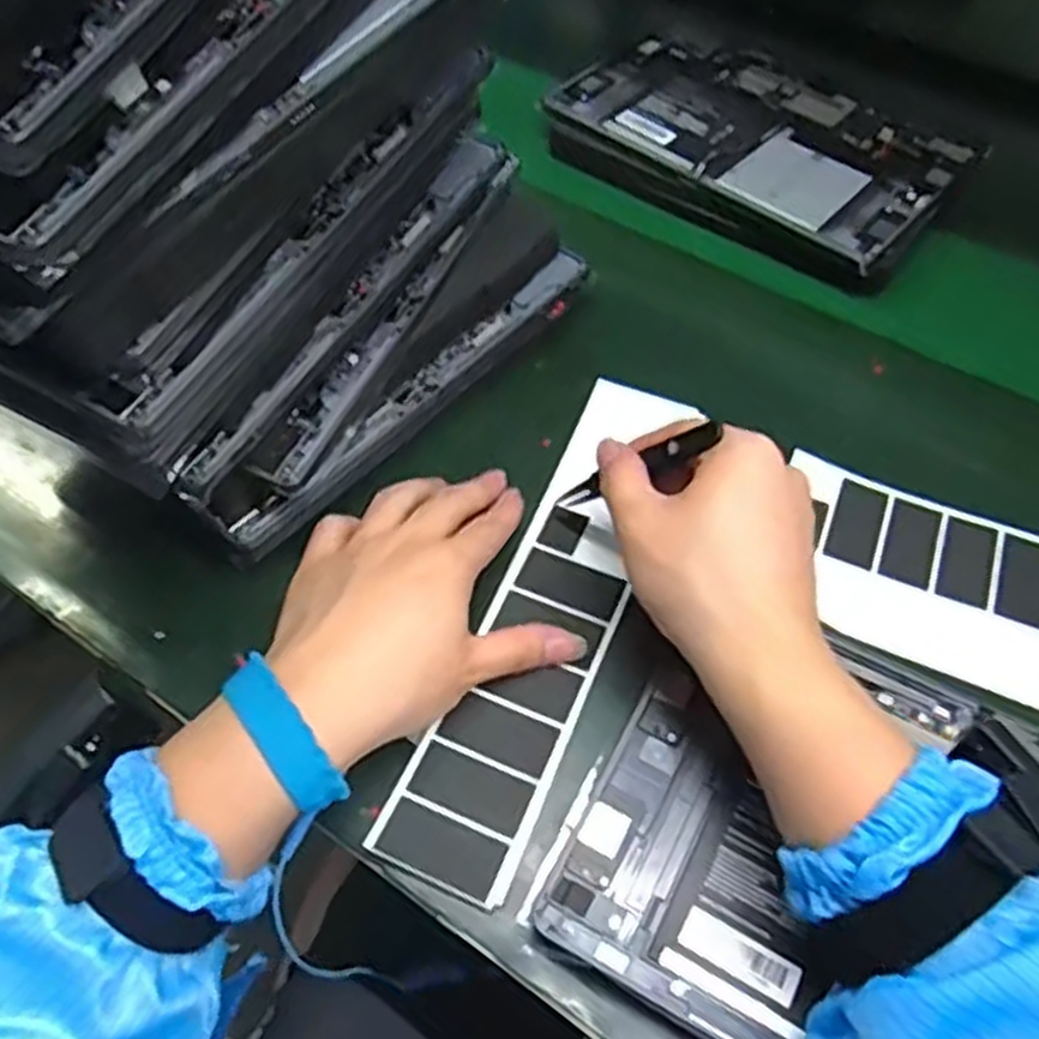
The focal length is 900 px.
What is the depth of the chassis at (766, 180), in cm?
60.8
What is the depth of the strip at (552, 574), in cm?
42.5
